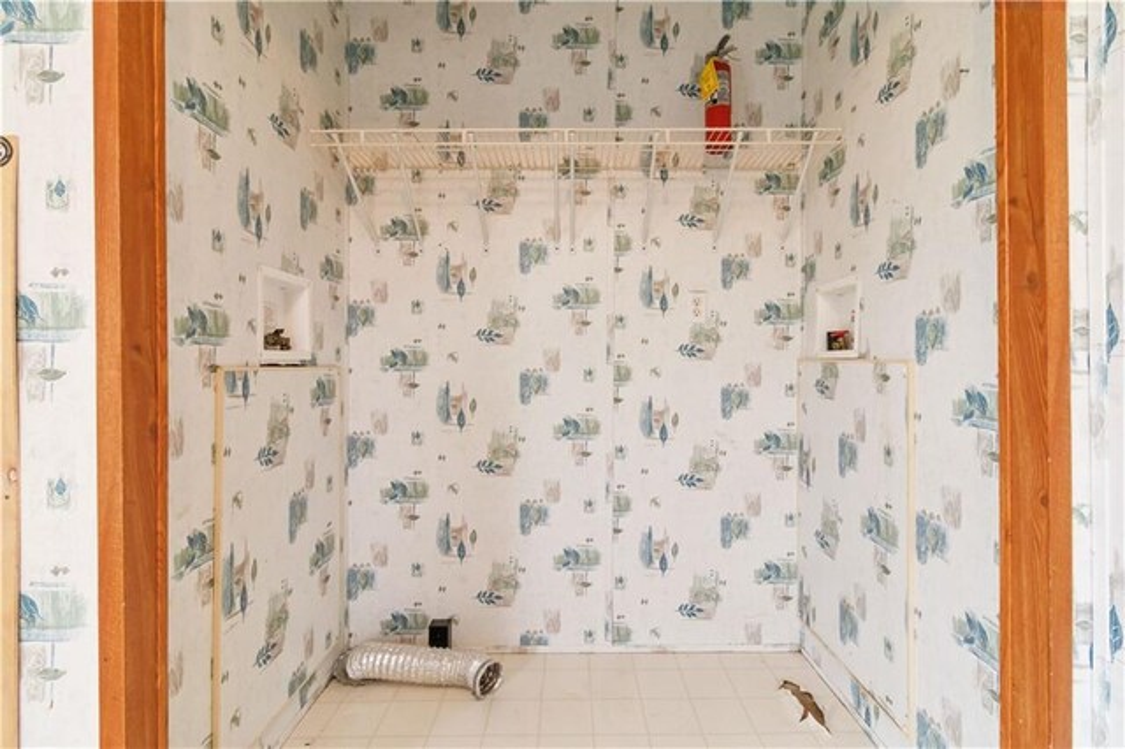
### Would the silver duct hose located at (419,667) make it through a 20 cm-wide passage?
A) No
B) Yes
B) Yes

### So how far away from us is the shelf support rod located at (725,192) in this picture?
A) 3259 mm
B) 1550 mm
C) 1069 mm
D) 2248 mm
D) 2248 mm

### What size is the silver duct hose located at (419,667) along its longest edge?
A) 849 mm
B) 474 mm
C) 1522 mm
B) 474 mm

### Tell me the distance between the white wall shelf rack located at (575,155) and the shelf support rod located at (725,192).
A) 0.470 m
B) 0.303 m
A) 0.470 m

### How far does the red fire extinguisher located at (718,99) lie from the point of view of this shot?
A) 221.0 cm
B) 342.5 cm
A) 221.0 cm

